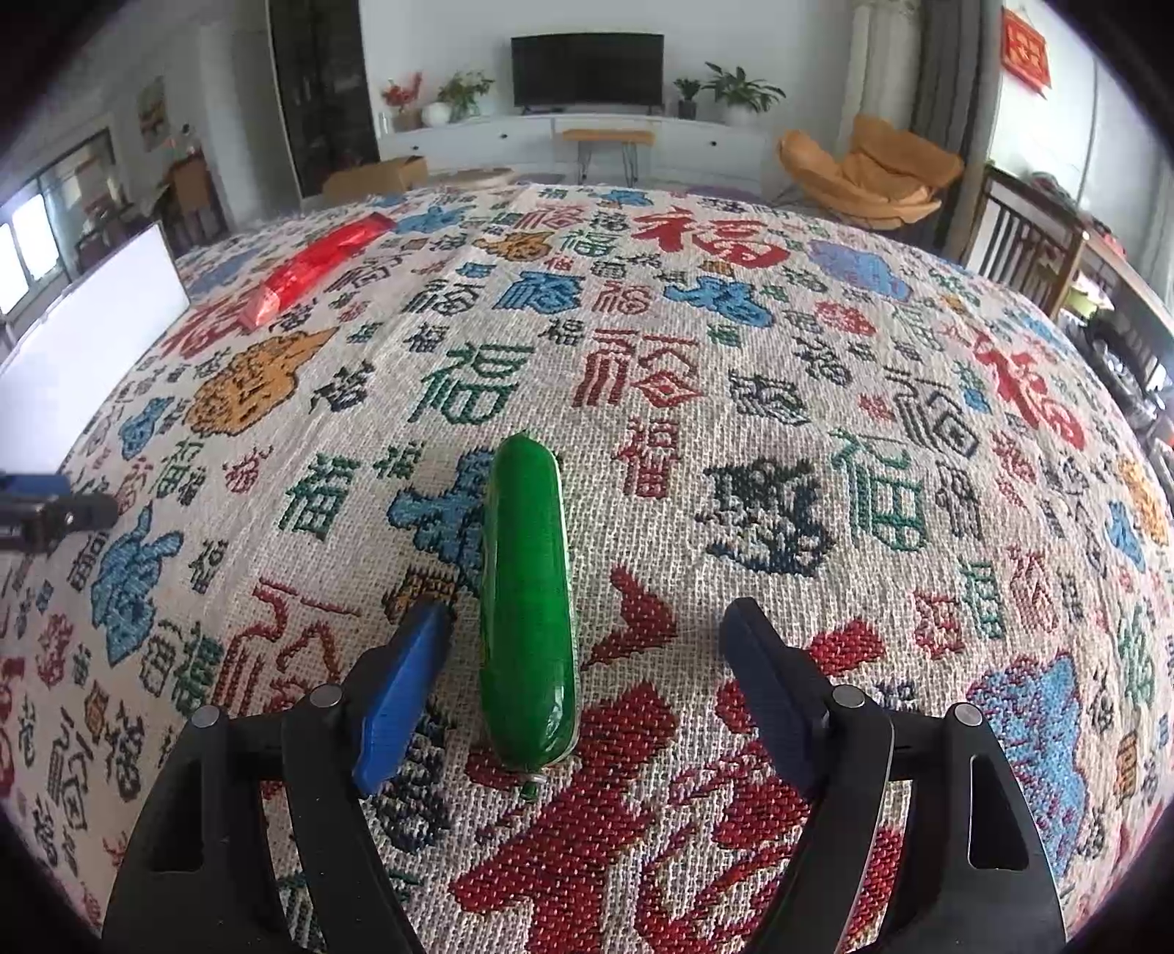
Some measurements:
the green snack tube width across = 2cm.
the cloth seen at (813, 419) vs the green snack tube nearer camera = The green snack tube.
